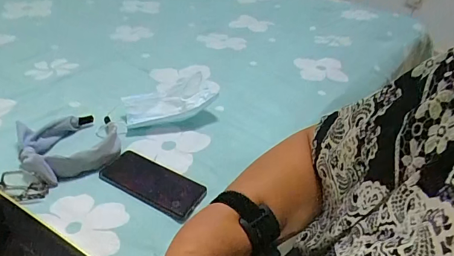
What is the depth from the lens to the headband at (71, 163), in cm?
59.7
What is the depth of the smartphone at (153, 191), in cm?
56.9
